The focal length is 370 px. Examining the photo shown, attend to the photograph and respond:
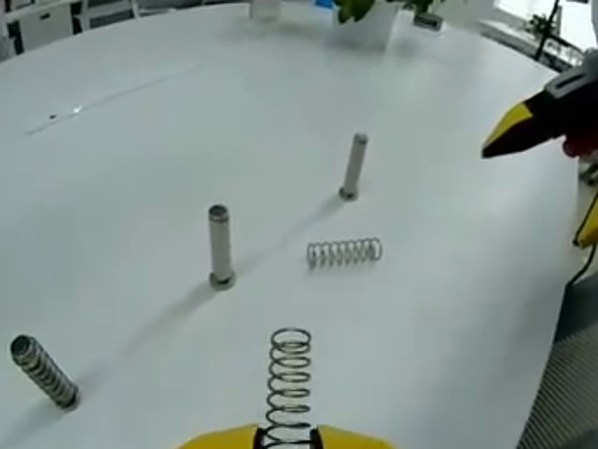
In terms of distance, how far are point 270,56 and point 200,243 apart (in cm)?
48.9

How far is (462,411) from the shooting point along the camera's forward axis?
0.597ft

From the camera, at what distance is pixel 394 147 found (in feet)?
1.324

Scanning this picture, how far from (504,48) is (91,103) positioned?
68.18 inches

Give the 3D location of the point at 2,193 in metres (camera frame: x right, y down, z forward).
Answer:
(-0.295, -0.040, 0.284)

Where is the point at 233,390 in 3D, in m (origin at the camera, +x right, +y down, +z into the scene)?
(-0.035, 0.088, 0.182)

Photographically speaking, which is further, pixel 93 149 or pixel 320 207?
pixel 93 149

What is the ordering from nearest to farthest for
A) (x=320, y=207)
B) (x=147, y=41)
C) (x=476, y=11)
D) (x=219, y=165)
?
(x=320, y=207), (x=219, y=165), (x=147, y=41), (x=476, y=11)

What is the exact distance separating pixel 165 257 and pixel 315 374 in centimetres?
13.0

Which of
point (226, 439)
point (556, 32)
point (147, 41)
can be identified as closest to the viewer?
point (226, 439)

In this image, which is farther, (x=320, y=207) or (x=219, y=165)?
(x=219, y=165)

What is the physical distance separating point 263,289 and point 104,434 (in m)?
0.133

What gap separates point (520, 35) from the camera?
2628 millimetres

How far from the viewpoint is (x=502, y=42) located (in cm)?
265.1

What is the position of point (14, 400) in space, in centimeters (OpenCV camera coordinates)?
(-16.6, 9.8, 15.0)

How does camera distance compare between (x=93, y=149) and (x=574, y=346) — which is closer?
(x=574, y=346)

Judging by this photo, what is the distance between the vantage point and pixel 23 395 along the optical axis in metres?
0.154

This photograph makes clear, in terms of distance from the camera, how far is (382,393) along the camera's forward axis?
188mm

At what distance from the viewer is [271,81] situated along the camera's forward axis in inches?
20.59

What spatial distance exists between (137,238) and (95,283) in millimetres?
49

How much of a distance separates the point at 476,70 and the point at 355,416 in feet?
3.021

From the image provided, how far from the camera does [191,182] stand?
314mm

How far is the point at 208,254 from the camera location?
0.254 m
